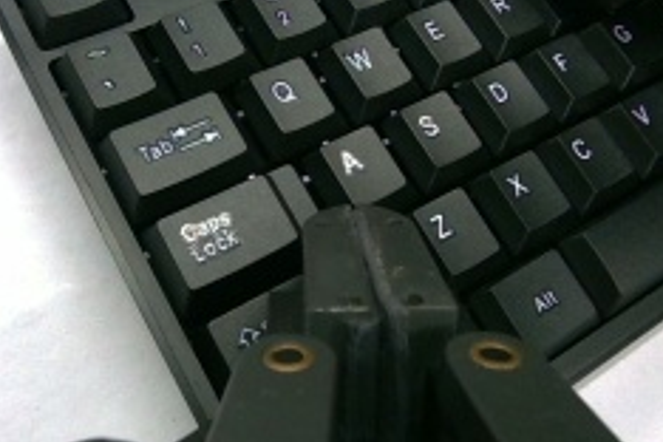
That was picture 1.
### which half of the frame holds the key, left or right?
left

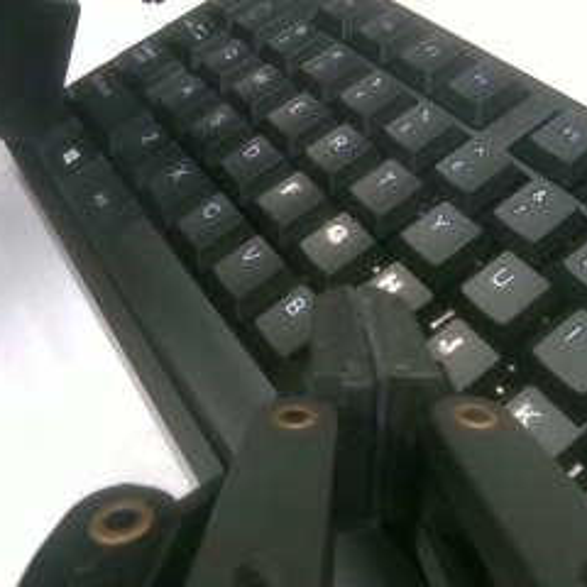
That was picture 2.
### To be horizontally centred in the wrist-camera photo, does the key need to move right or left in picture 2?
left

